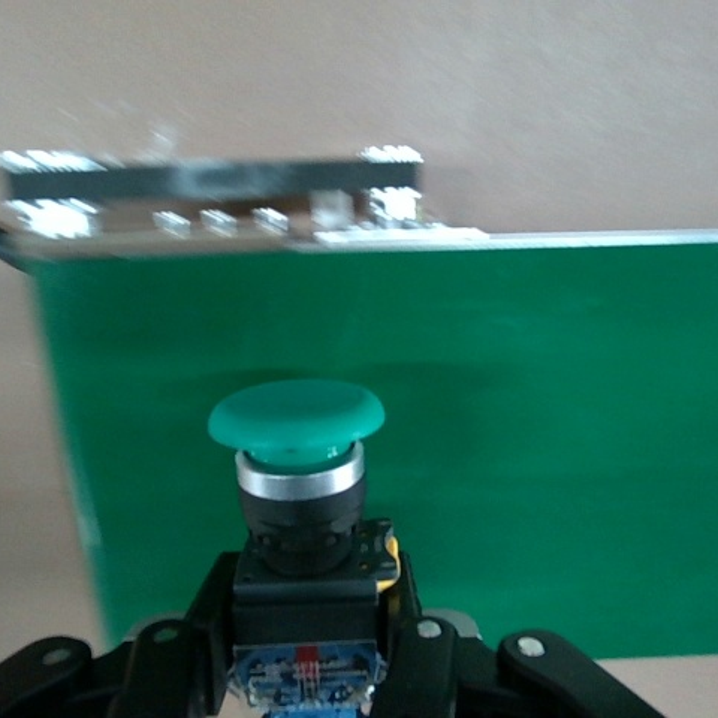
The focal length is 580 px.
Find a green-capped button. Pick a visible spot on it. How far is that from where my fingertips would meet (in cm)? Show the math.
Where the fingertips would meet: pixel (314, 584), depth ≈ 16.4 cm
Green-capped button: pixel (296, 425), depth ≈ 12.9 cm
Ahead = object depth - fingertip depth = 12.9 - 16.4 = -3.5 cm
Right of the fingertips ≈ -0.2 cm
Down from the fingertips ≈ -4.9 cm
Total distance = √(ahead² + right² + down²) = √((-3.5)² + (-0.2)² + (-4.9)²) = 6.0 cm
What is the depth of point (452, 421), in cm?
17.9
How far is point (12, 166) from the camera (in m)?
0.16
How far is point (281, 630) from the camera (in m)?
0.13
